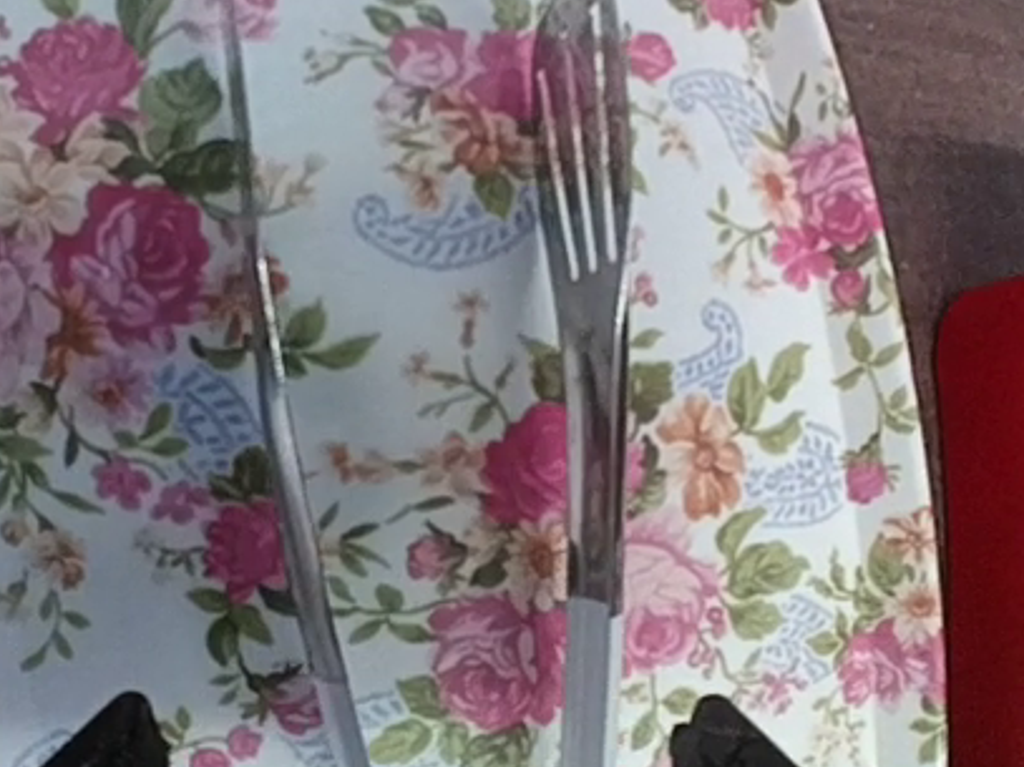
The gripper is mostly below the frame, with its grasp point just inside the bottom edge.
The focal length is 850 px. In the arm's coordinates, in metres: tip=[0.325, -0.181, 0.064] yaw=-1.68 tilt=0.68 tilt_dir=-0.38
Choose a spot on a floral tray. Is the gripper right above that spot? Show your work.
Floral tray: at (51, 526)
Where the gripper would land: (357, 662)
Error right in the image ≈ -0.055 m
Error up in the image ≈ 0.022 m
Image right, in the arm's axes = (cos(yaw), sin(yaw)) = (cos(-1.68), sin(-1.68)) = (-0.109, -0.994)
Image up, in the arm's axes = (-sin(yaw), cos(yaw)) = (0.994, -0.109)
Move = error right * image right + error up * image up = -0.055 * (-0.109, -0.994) + 0.022 * (0.994, -0.109) = (0.028, 0.052) m
New position = tip + move = (0.325, -0.181) + (0.028, 0.052) = (0.353, -0.129) m
Distance to move = sqrt(0.028^2 + 0.052^2) = 0.059 m
Lined up (within 0.02 m)? 0.059 >= 0.02, so no
